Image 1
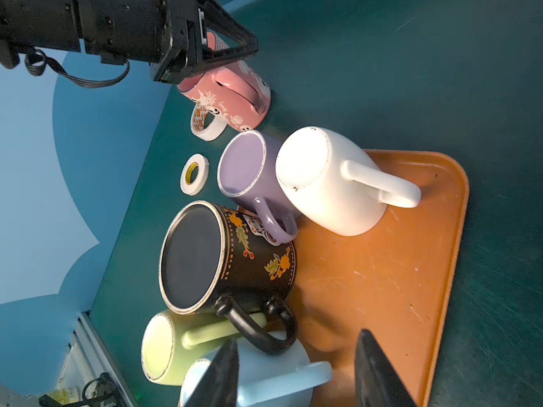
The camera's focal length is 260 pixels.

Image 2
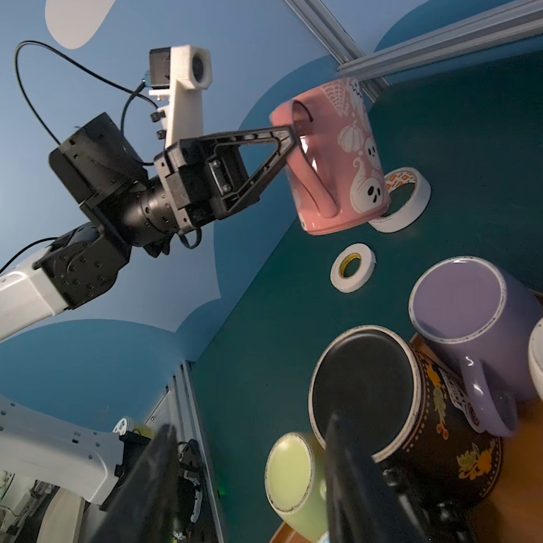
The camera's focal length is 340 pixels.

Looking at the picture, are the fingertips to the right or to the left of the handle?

Left.

